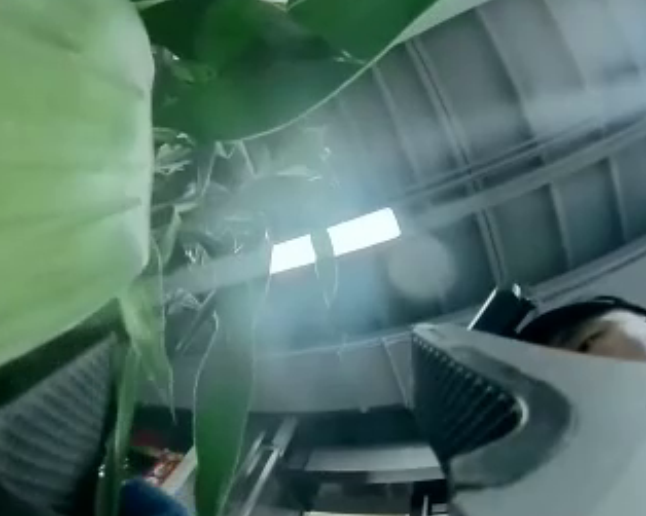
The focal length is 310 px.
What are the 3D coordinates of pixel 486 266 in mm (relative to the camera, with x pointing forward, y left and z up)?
(2138, -1140, -91)

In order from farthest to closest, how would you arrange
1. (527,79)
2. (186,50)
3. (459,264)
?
(459,264)
(527,79)
(186,50)

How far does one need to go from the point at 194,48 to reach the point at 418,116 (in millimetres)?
2012

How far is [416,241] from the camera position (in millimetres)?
2190

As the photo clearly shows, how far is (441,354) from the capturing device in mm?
104

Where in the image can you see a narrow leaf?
[223, 406]

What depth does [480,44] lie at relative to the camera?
1.59 m

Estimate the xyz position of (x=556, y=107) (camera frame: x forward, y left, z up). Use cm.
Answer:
(163.3, -153.2, 85.2)

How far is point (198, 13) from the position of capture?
144 millimetres

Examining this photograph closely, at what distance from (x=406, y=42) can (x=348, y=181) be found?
102.8 centimetres

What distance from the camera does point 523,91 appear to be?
1.65 metres

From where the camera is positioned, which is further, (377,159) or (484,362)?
(377,159)

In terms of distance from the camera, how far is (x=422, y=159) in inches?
77.72

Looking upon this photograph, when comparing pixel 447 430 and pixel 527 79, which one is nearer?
pixel 447 430

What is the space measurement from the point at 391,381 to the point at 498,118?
6.194 ft

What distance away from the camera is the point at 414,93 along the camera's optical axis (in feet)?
5.97

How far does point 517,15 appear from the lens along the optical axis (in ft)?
4.77

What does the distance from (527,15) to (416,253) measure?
5.774 ft
